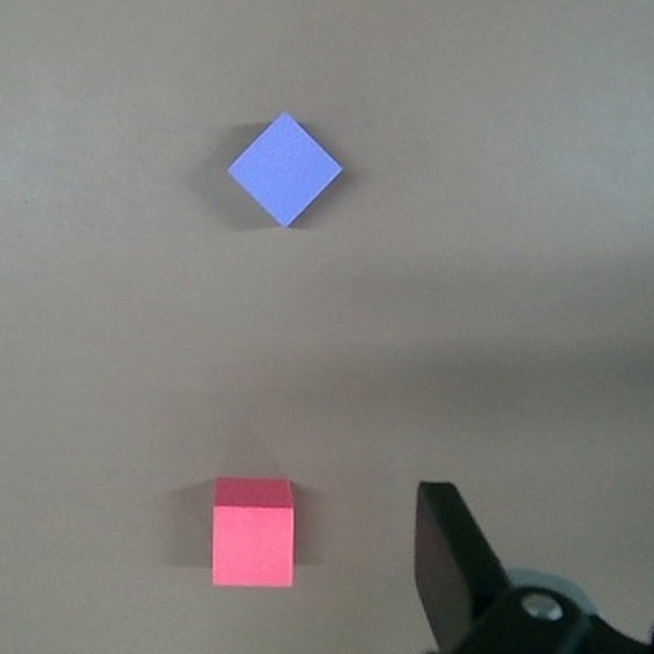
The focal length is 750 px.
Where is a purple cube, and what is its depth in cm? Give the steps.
Pixel: (282, 169)
Edge pixels: (255, 140), (313, 198)
Apparent size = √((313 − 255)² + (198 − 140)²) = 82 px
Actual size ≈ 6.0 cm
Depth = focal length × actual size ÷ apparent size = 750 × 6.0 ÷ 82 = 54.9 cm
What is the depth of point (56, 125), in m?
0.597
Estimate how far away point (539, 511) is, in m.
0.615
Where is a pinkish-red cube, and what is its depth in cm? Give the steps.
Pixel: (252, 509)
Edge pixels: (253, 478), (253, 585)
Apparent size = 585 − 478 = 107 px
Actual size ≈ 8.0 cm
Depth = focal length × actual size ÷ apparent size = 750 × 8.0 ÷ 107 = 56.1 cm
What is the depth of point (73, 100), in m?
0.596
